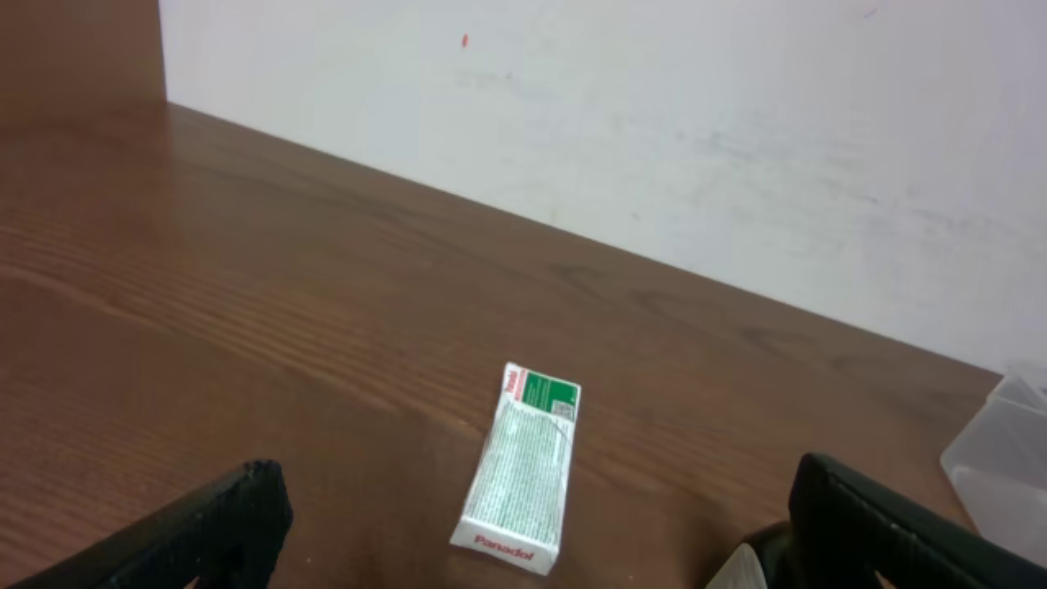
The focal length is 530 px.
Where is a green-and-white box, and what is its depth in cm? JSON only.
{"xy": [511, 524], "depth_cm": 25.1}
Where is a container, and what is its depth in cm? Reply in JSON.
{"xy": [993, 458], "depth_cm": 38.1}
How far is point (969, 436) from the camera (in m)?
0.409
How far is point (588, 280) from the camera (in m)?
0.536
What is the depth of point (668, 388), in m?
0.420
